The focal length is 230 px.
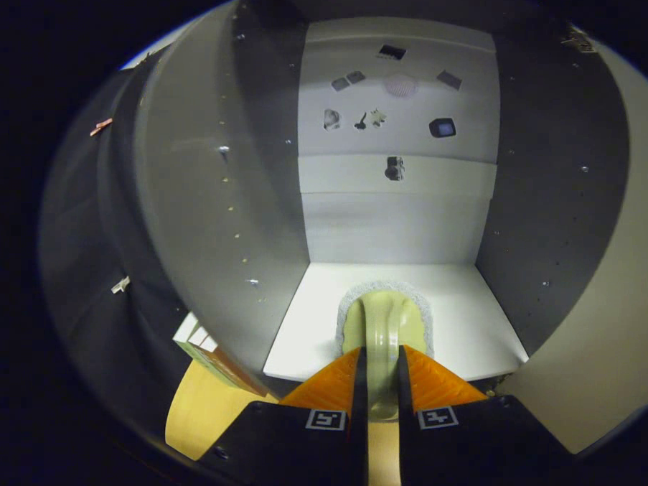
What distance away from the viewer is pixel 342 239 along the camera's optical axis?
1.433 ft

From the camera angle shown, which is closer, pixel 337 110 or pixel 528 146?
pixel 528 146

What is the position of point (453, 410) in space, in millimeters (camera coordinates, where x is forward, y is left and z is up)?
(53, -40, -69)

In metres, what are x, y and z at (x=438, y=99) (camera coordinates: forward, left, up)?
(0.275, -0.160, 0.269)

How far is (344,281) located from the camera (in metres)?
0.40

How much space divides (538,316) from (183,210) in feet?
1.26

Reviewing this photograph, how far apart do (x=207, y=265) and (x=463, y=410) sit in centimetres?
20.6

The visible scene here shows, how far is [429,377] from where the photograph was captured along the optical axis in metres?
0.09

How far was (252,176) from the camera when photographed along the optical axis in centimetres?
25.3

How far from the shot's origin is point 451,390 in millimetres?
73

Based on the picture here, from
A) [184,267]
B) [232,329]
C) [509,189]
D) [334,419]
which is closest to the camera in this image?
[334,419]

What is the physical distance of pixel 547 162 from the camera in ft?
0.54

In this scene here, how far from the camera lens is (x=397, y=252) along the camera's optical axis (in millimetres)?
428

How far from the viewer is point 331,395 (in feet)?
0.28

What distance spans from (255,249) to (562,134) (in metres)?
0.38

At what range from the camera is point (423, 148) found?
12.79 inches

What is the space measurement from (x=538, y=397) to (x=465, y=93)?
0.51 metres

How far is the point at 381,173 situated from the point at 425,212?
0.11m

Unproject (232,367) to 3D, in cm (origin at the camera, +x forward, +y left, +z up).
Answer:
(38.4, 20.0, -27.2)

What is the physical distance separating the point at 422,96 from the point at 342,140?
0.15 meters

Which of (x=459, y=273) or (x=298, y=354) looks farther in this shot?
(x=459, y=273)

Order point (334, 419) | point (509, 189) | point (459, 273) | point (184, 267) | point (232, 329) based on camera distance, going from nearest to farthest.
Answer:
point (334, 419)
point (184, 267)
point (232, 329)
point (509, 189)
point (459, 273)

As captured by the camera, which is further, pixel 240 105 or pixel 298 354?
pixel 298 354
